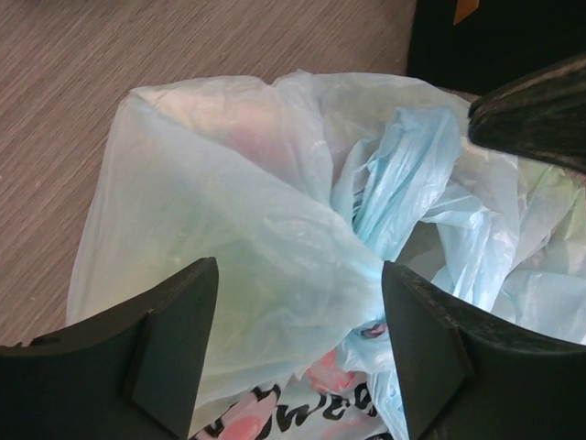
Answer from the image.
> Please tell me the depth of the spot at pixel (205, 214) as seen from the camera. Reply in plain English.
165mm, roughly.
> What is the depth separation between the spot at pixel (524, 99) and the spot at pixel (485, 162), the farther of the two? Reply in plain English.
Around 118mm, I think.
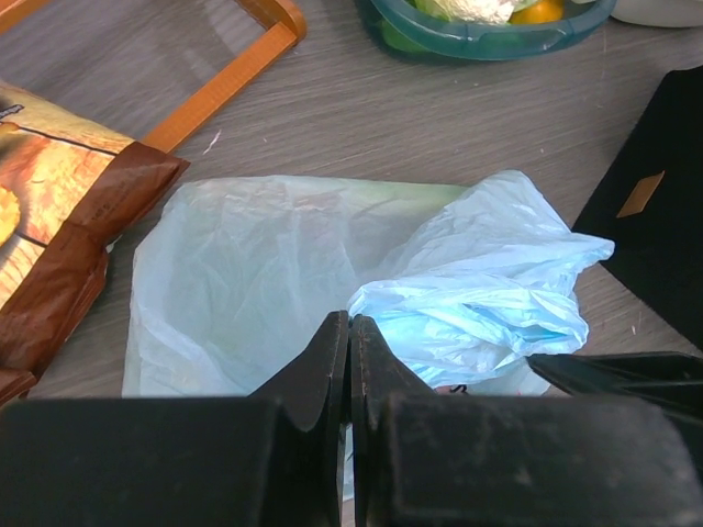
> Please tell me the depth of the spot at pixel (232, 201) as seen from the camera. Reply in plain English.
333mm, roughly.
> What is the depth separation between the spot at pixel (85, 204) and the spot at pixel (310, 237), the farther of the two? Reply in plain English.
Around 69mm, I think.
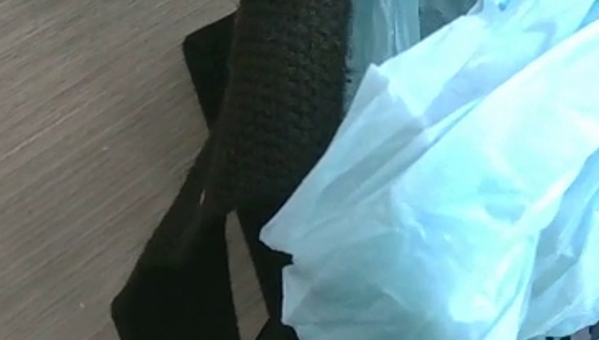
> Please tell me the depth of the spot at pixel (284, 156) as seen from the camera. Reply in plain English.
101mm, roughly.
